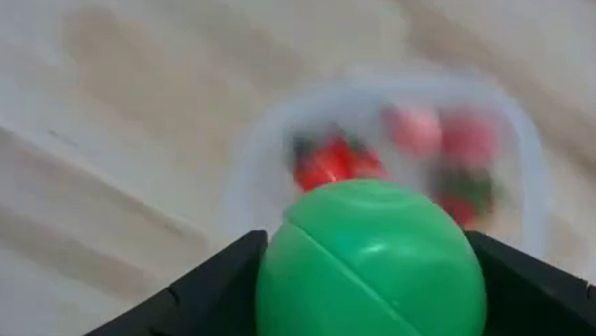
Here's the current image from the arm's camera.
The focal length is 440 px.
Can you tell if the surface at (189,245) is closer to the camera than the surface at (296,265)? No.
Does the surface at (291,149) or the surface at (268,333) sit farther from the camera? surface at (291,149)
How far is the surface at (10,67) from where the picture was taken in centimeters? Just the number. 24.5
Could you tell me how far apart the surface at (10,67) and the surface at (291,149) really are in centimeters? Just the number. 15.6
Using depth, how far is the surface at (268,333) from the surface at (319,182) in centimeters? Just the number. 17.5
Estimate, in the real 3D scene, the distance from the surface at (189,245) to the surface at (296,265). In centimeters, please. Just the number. 21.0
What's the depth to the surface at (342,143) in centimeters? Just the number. 26.0
